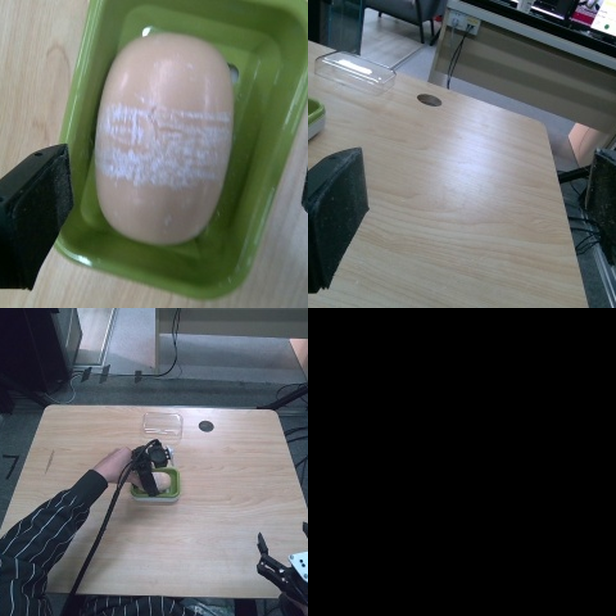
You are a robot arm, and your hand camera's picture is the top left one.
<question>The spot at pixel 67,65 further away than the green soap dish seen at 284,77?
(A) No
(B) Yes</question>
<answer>B</answer>
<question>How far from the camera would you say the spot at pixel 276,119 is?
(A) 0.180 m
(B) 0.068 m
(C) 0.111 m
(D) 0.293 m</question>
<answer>C</answer>
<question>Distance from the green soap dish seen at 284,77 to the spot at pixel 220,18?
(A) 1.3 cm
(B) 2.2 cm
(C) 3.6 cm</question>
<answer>C</answer>
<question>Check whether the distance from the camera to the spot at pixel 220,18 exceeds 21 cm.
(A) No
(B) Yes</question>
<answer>A</answer>
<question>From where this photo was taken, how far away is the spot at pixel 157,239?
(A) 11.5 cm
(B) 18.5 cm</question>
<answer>A</answer>
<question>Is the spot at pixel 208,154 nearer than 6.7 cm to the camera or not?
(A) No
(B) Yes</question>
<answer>A</answer>
